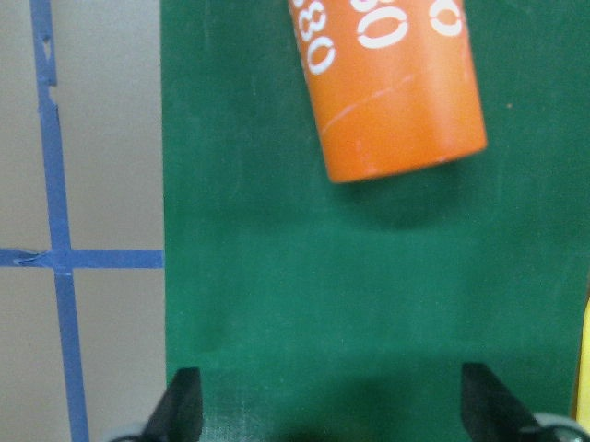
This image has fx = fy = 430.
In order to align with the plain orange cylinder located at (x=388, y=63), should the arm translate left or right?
Right
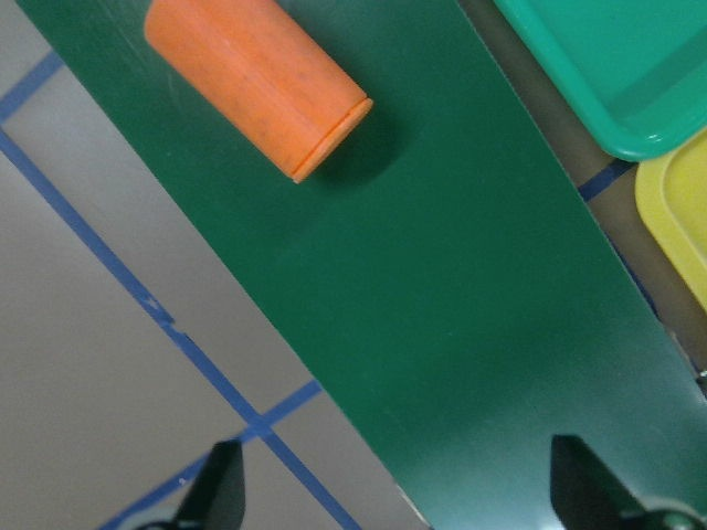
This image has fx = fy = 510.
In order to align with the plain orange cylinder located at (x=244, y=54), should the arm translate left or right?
Left
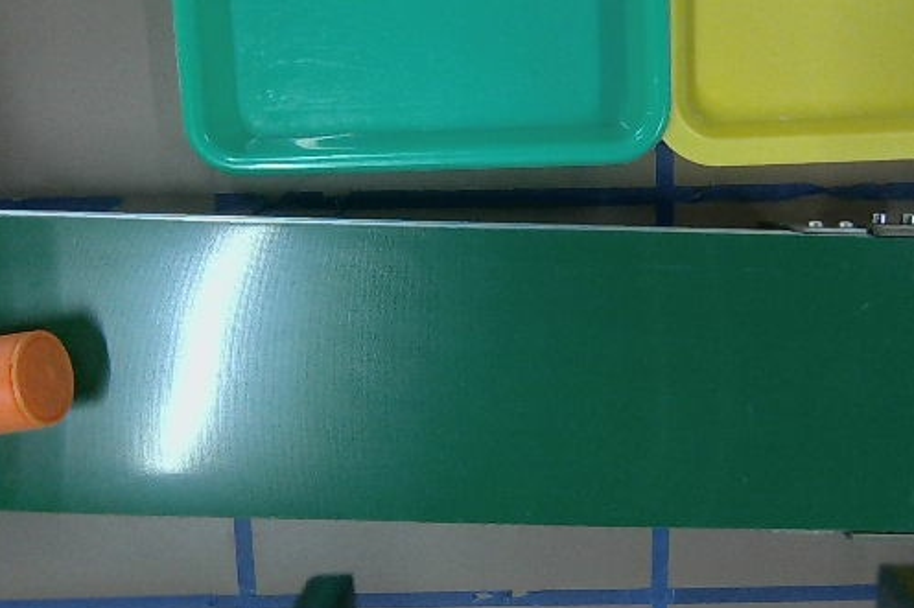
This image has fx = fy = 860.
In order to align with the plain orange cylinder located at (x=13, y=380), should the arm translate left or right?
Left
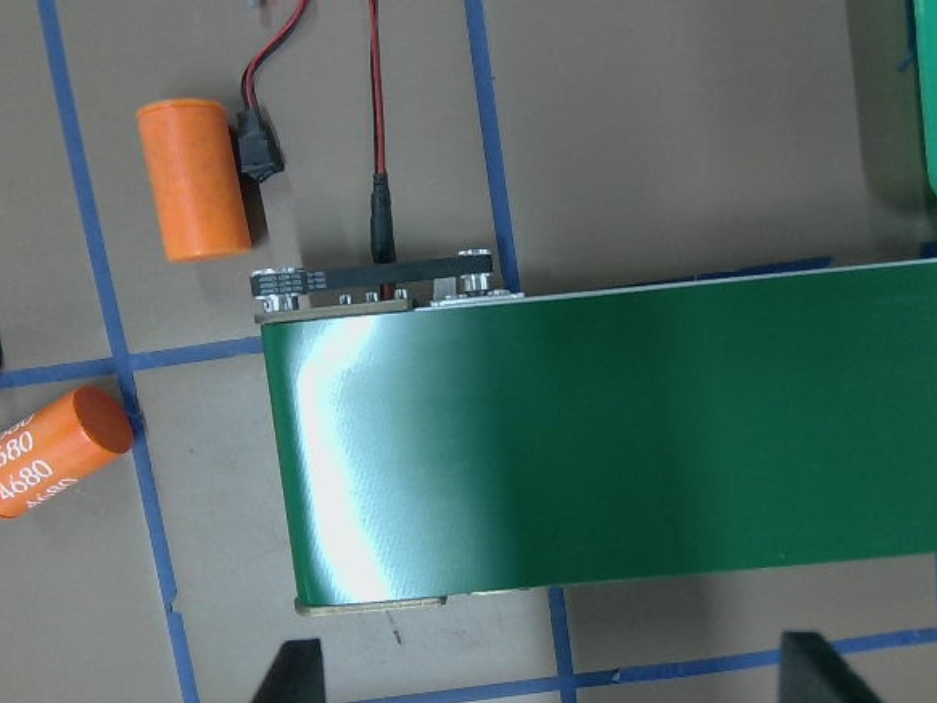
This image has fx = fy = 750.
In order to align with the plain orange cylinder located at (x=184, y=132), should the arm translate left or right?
Left
